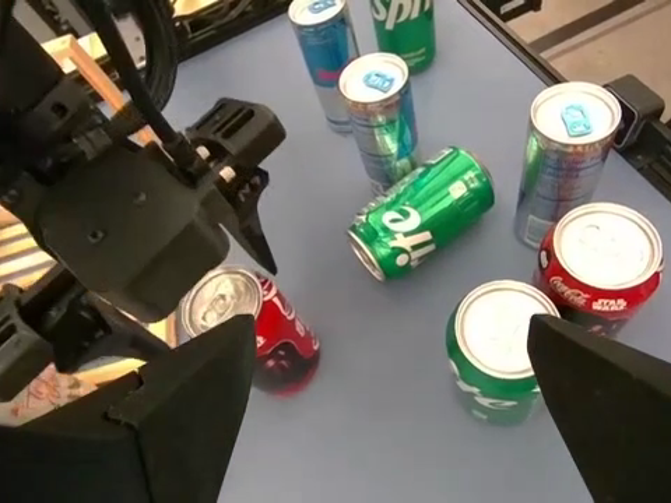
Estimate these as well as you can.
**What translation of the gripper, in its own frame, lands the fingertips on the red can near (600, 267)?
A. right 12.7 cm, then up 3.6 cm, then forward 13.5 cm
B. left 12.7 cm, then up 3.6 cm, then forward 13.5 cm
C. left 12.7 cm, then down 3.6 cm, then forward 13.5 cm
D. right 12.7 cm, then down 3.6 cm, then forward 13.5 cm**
D

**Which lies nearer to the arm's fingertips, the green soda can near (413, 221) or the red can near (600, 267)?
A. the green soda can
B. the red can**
B

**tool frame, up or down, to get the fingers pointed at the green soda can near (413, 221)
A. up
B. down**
B

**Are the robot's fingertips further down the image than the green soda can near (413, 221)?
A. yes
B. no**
A

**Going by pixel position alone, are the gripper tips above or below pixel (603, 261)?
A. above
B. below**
B

